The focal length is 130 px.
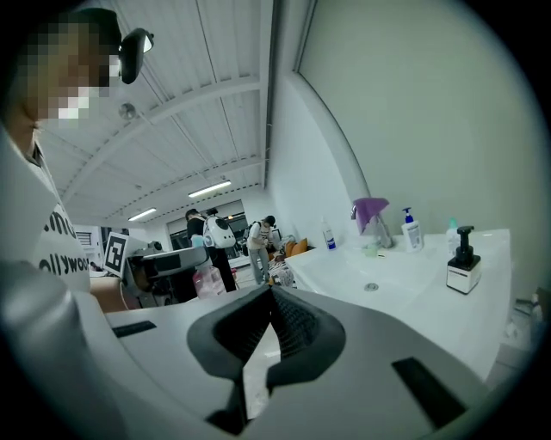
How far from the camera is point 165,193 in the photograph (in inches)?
109.95

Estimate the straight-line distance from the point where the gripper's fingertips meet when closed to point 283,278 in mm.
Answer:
1292

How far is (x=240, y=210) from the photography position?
4104 millimetres

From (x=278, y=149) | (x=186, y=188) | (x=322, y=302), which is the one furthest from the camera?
(x=186, y=188)

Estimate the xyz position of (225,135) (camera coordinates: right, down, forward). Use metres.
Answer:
(-0.857, -1.585, 2.005)

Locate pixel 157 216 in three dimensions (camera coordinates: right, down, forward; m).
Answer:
(-4.194, -0.231, 3.811)

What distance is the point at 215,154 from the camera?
2.423m

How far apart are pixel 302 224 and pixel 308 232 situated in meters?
0.191

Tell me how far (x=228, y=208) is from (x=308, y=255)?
3677mm

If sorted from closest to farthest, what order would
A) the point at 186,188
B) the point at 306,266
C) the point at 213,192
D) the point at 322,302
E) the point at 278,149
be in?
the point at 322,302, the point at 306,266, the point at 278,149, the point at 186,188, the point at 213,192

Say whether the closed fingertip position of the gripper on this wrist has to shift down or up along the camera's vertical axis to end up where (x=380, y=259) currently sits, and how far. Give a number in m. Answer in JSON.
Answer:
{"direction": "down", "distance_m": 0.113}

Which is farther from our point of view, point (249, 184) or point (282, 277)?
point (249, 184)

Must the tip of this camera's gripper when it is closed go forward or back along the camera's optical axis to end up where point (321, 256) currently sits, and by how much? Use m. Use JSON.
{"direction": "forward", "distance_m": 0.693}

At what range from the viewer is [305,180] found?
4.594ft

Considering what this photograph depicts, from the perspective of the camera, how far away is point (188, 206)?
398.7 cm

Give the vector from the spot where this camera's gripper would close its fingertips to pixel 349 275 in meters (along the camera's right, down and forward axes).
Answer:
(0.388, 0.208, 0.466)

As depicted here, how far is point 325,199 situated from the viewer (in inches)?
43.20

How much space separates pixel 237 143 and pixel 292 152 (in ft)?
4.774

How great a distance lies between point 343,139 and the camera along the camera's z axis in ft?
2.711

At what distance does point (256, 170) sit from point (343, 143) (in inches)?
123.50

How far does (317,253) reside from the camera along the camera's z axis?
0.879 meters

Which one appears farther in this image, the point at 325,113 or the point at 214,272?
the point at 325,113

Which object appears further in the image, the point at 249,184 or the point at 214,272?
the point at 249,184

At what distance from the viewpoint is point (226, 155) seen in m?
2.625

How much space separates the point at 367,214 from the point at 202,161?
309.5cm

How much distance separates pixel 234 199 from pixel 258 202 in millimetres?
791

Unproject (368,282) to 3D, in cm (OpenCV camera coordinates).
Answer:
(42.1, 25.9, 46.7)
